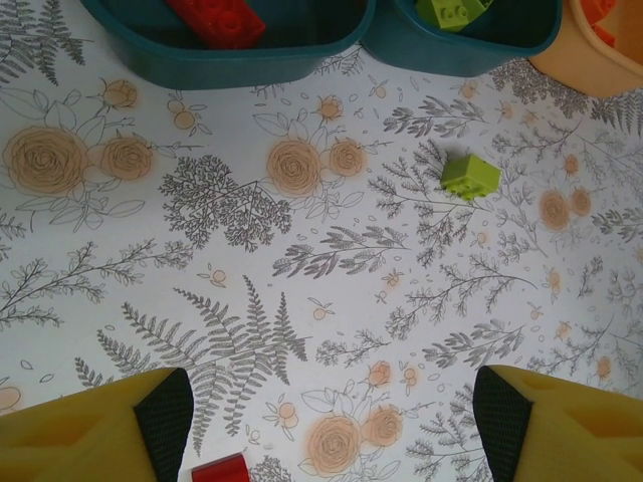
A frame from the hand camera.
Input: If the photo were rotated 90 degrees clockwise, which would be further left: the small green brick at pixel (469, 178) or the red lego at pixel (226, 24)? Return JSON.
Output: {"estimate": "the small green brick"}
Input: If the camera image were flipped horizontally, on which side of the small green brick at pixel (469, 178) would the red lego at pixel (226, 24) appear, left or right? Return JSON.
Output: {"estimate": "right"}
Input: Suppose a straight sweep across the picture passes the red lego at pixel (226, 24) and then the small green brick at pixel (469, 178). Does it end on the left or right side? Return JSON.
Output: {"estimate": "right"}
